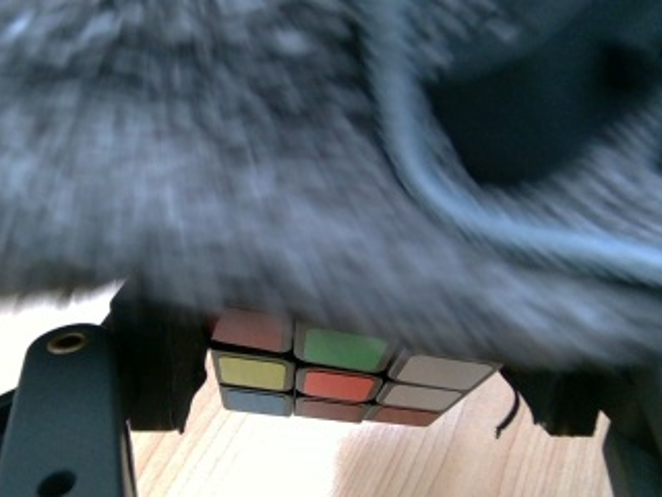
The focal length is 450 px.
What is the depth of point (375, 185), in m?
0.061
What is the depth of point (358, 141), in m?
0.060
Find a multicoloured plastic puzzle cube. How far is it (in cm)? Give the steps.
Pixel: (340, 373)
Endpoints: (215, 355), (456, 403)
Size in the image = sqrt((456 - 215)^2 + (403 - 355)^2) = 246 px
Real size ≈ 5.7 cm
Distance from the camera = focal length * real size / size in the image = 450 * 5.7 / 246 = 10.4 cm
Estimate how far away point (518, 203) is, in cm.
6.2
